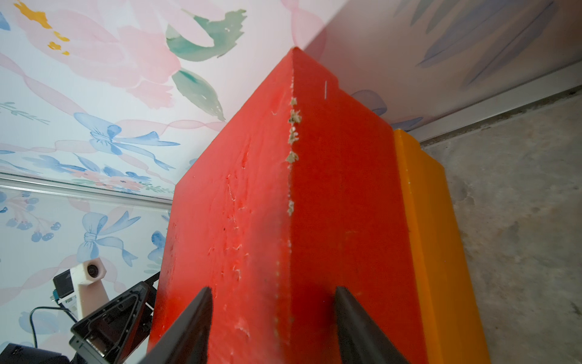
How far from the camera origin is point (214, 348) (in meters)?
0.129

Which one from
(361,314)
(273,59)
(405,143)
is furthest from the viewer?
(273,59)

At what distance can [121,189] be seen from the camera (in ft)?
2.150

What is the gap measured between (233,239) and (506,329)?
25.5 centimetres

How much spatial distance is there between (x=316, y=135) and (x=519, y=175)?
224 mm

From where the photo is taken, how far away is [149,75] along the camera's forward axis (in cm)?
23.5

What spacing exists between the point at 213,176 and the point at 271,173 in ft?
0.357

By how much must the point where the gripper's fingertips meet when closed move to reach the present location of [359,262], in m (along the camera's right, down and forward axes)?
(0.045, -0.009, 0.019)

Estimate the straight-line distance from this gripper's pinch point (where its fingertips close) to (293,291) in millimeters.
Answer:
13

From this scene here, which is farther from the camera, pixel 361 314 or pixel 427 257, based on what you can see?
pixel 427 257

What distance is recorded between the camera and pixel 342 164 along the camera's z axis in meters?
0.123

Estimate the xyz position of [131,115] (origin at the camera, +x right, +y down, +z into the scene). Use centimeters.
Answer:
(-22.1, -9.4, 30.9)

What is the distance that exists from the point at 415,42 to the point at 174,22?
21.4 centimetres

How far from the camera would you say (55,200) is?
23.55 inches

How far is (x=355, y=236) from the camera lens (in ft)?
0.383

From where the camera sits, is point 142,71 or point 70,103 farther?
point 70,103

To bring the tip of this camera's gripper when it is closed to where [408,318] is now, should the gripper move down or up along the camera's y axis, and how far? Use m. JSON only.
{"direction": "down", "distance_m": 0.030}

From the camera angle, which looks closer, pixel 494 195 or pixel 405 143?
pixel 405 143

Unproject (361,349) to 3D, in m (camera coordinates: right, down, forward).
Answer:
(0.028, 0.052, 0.067)

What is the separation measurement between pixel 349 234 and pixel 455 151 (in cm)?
21.7

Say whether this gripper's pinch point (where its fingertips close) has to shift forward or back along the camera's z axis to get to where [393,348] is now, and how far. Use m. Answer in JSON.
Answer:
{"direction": "back", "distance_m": 0.034}

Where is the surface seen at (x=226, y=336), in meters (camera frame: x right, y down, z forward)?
(-0.031, 0.085, 0.121)

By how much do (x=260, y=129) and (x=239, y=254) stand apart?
77mm

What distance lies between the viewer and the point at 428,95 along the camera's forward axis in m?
0.237

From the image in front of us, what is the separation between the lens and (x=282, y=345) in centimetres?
8.2

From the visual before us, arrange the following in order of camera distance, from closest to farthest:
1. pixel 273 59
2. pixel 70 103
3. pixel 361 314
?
1. pixel 361 314
2. pixel 273 59
3. pixel 70 103

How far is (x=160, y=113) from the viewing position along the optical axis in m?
0.300
